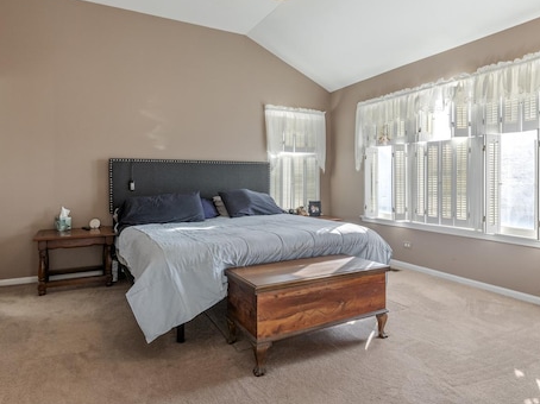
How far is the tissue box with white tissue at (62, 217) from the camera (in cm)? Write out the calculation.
Edge pixels: (62, 206), (62, 232)
Physical size: about 27.8 cm
Apparent size = 232 - 206 = 26 px
Focal length: about 370 px
Distance = focal length * physical size / apparent size = 370 * 27.8 / 26 = 395.6 cm
